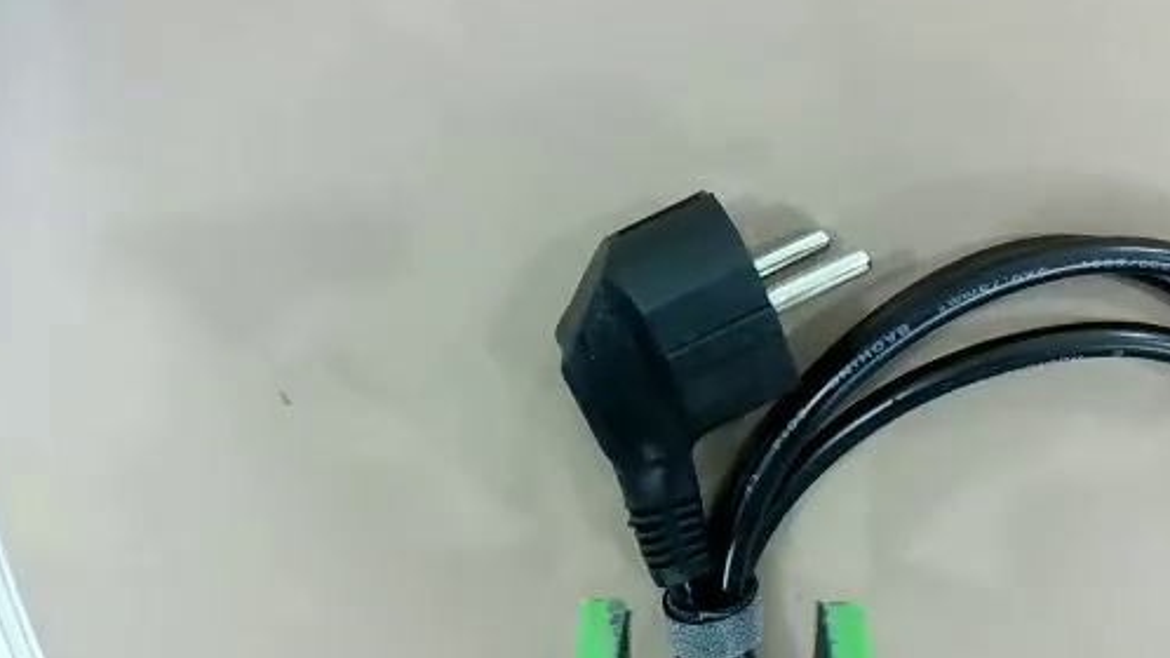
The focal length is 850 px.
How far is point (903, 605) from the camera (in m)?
0.173
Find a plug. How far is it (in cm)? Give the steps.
Location: (670, 330)
Opposite edges: (565, 315), (748, 411)
Span in the image = sqrt((748 - 565)^2 + (411 - 315)^2) = 207 px
Physical span ≈ 3.3 cm
Distance = focal length * physical span / span in the image = 850 * 3.3 / 207 = 13.6 cm
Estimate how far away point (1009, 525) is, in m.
0.164
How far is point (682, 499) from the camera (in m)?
0.147
